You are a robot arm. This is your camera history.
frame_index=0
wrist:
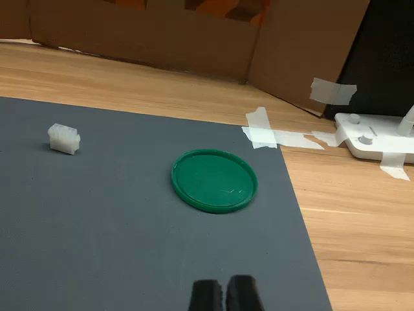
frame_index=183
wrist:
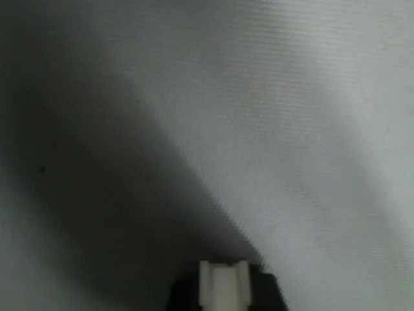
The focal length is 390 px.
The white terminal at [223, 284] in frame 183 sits 0.094 m from the camera.
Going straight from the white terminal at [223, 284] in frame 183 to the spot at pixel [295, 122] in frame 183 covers 0.042 m.
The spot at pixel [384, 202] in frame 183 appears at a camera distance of 0.098 m.
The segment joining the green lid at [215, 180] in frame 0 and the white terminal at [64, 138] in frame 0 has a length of 0.152 m.
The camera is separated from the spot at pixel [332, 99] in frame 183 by 0.085 m.
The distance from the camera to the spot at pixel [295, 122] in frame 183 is 0.086 m.
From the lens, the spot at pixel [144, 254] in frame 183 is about 0.097 m away.
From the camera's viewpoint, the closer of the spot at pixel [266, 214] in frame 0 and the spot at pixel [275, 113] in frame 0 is the spot at pixel [266, 214] in frame 0.
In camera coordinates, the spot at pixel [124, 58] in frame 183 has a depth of 0.076 m.
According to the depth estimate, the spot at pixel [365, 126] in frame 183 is 0.088 m from the camera.
